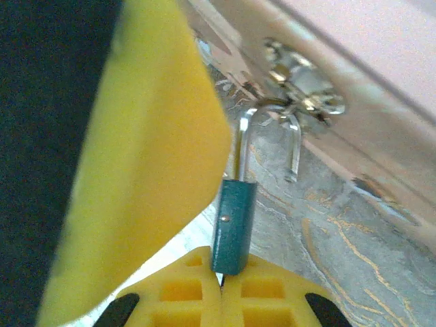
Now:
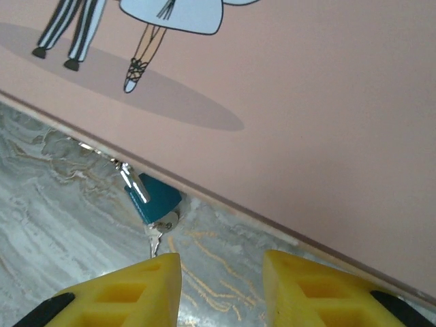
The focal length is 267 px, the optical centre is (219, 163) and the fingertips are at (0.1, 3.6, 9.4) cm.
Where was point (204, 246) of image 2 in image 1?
[351, 242]
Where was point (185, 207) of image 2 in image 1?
[336, 186]
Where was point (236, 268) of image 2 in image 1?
[390, 279]
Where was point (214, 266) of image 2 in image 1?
[361, 270]
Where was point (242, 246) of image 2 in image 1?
[406, 254]
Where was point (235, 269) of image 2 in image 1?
[389, 279]
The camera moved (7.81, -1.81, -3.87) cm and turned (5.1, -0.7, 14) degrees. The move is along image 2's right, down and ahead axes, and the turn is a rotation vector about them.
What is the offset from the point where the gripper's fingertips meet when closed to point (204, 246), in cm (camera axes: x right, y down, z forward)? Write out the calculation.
In image 1: (351, 242)
Lens distortion: small
Without the rotation = (351, 242) rotated by (-5.1, 0.7, -14) degrees = (377, 233)
Shift in x = 377 - 204 = 173 px
Pixels from centre = 377 - 219 = 158 px
Depth = (focal length * move right - pixels from centre * move ahead) / shift = (267 * 7.81 - 158 * (-3.87)) / 173 = (2085.27 - (-611.46)) / 173 = 2696.73 / 173 = 15.6 cm
Right of the camera = (x - centre x) * depth / focal length = (204 - 219) * 15.6 / 267 = -0.9 cm
Down from the camera = (y - centre y) * depth / focal length = (246 - 163) * 15.6 / 267 = 4.8 cm
From the fingertips = (right, down, depth) - fingertips = (-0.9, 4.8, 15.6) - (0.1, 3.6, 9.4) = (-1.0, 1.2, 6.2) cm
Between the fingers? no
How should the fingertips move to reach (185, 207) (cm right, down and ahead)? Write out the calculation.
In image 1: (336, 186)
Lens distortion: small
Without the rotation = (336, 186) rotated by (-5.1, 0.7, -14) degrees = (346, 180)
Shift in x = 346 - 185 = 161 px
Pixels from centre = 346 - 219 = 127 px
Depth = (focal length * move right - pixels from centre * move ahead) / shift = (267 * 7.81 - 127 * (-3.87)) / 161 = (2085.27 - (-491.49)) / 161 = 2576.76 / 161 = 16.0 cm
Right of the camera = (x - centre x) * depth / focal length = (185 - 219) * 16.0 / 267 = -2.0 cm
Down from the camera = (y - centre y) * depth / focal length = (207 - 163) * 16.0 / 267 = 2.6 cm
From the fingertips = (right, down, depth) - fingertips = (-2.0, 2.6, 16.0) - (0.1, 3.6, 9.4) = (-2.1, -1.0, 6.6) cm
Between the fingers? no
